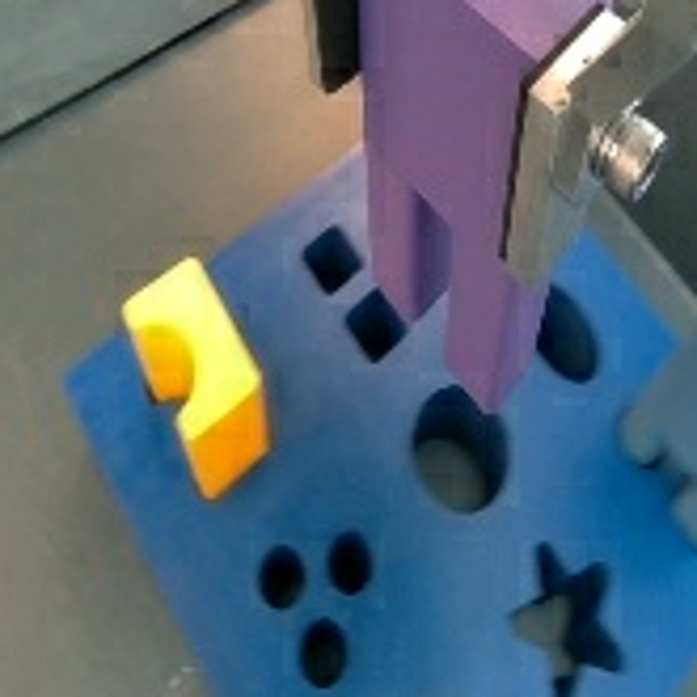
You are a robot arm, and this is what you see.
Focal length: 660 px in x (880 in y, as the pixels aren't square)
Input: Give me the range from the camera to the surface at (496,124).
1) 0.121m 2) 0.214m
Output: 1) 0.121m
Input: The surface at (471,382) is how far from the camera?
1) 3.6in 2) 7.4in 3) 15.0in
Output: 2) 7.4in
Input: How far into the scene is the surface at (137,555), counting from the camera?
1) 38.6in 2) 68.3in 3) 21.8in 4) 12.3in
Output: 4) 12.3in
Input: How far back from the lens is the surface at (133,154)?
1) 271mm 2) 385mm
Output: 2) 385mm
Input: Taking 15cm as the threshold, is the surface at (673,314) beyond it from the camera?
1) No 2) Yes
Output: 2) Yes
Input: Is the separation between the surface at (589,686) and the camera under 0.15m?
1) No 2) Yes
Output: 1) No
